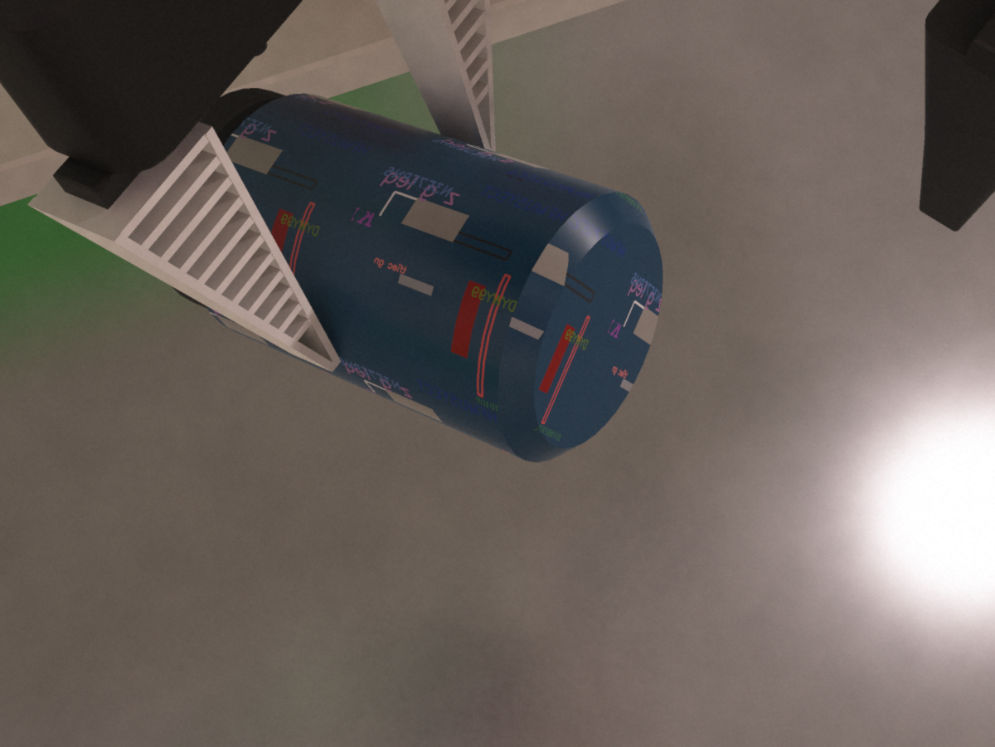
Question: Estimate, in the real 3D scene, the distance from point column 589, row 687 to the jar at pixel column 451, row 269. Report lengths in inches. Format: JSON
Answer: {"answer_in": 36.1}

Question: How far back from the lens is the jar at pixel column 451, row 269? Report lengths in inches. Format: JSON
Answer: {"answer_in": 13.1}

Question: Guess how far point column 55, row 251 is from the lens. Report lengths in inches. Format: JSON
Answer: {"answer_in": 51.3}

